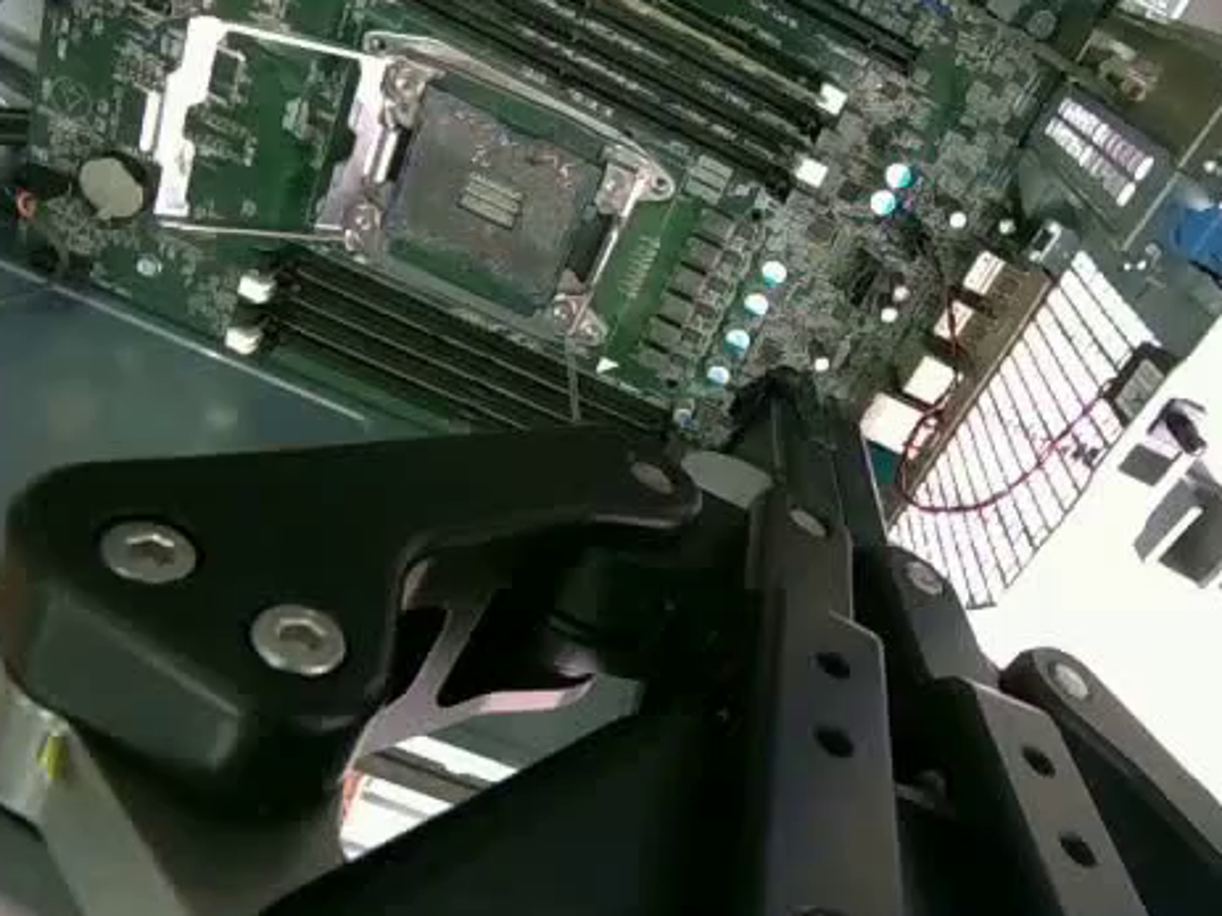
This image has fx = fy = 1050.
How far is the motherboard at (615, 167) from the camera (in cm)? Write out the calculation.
Physical span ~ 31.9 cm
Opposite edges: (35, 167), (1017, 167)
Span in pixels = 1017 - 35 = 982 px
Depth = focal length * physical span / span in pixels = 1050 * 31.9 / 982 = 34.1 cm
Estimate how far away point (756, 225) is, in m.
0.341
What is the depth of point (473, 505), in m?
0.099
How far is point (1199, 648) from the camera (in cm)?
45.0
